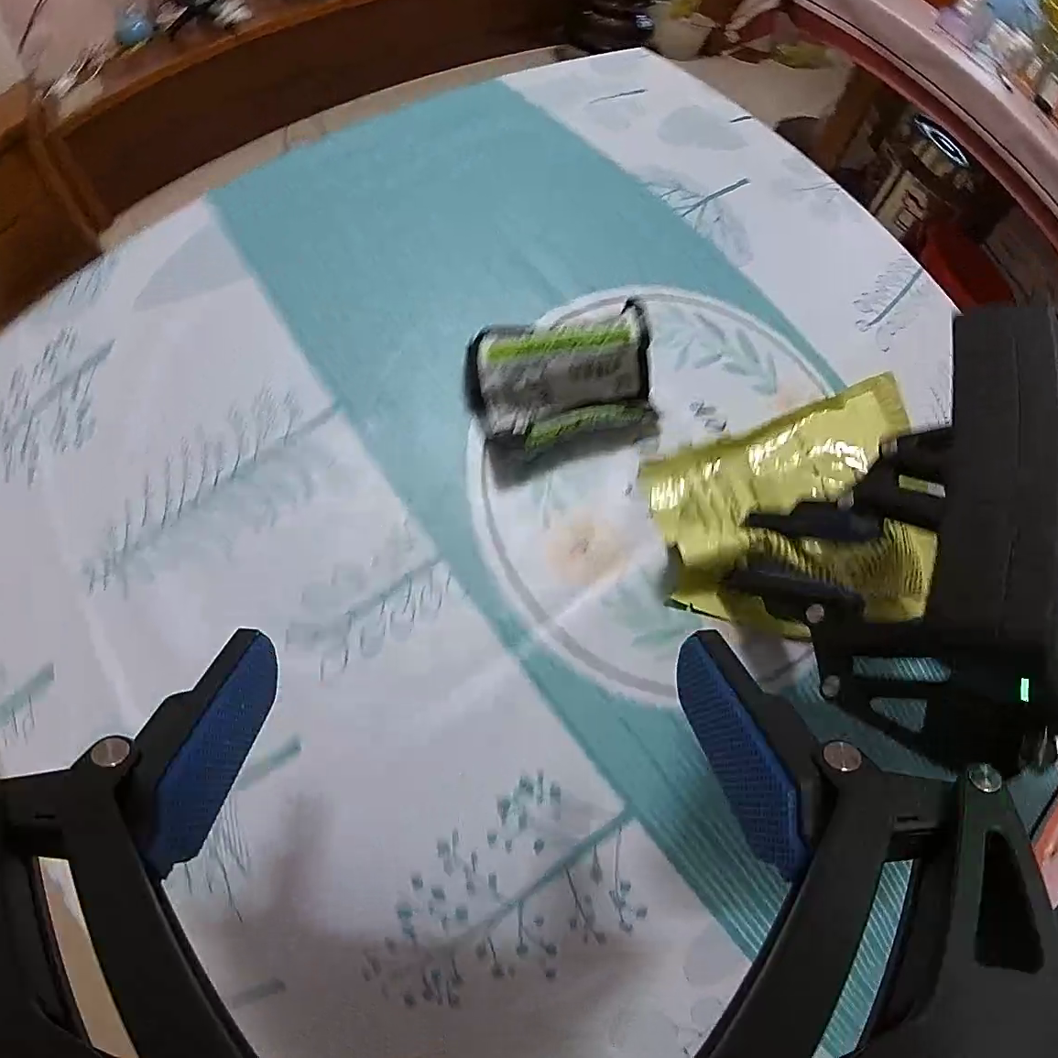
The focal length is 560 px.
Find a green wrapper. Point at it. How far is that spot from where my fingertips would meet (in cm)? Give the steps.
Where the fingertips would meet: at (470, 635), depth: about 13.1 cm
Green wrapper: at (561, 390), depth: about 22.4 cm
Forward = object depth - fingertip depth = 22.4 - 13.1 = 9.3 cm
Right of the fingertips: about 3.7 cm
Down from the fingertips: about -7.4 cm
Straight-line distance = sqrt(forward^2 + right^2 + down^2) = sqrt(9.3^2 + 3.7^2 + (-7.4)^2) = 12.4 cm
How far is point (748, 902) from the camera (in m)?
0.167
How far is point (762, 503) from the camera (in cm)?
20.7
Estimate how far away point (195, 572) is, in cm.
21.2
